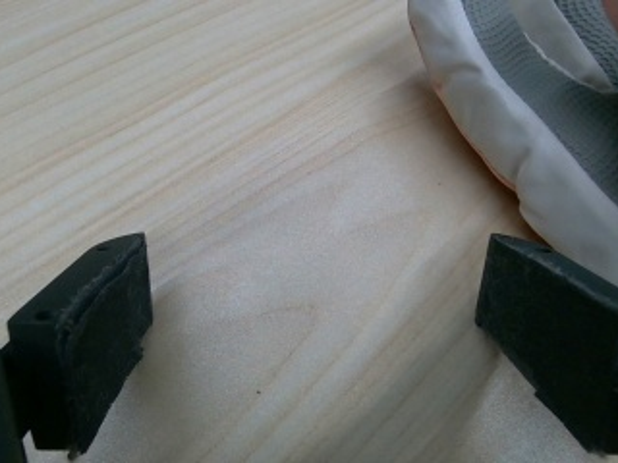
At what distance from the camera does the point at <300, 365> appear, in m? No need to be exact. 0.10 meters
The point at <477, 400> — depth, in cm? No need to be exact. 10 centimeters
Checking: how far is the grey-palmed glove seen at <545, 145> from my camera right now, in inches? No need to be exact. 4 inches
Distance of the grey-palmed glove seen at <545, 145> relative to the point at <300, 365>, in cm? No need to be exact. 7 centimeters
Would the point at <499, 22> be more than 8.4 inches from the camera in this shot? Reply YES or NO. NO
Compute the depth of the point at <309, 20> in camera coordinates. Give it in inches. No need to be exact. 6 inches
